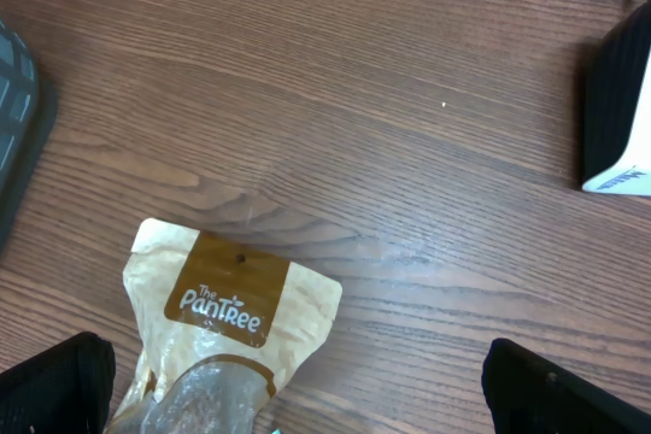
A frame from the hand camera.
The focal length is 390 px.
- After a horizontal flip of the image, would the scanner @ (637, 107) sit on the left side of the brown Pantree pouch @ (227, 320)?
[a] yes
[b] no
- a
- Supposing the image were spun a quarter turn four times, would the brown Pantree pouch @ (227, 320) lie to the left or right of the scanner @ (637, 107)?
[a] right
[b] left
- b
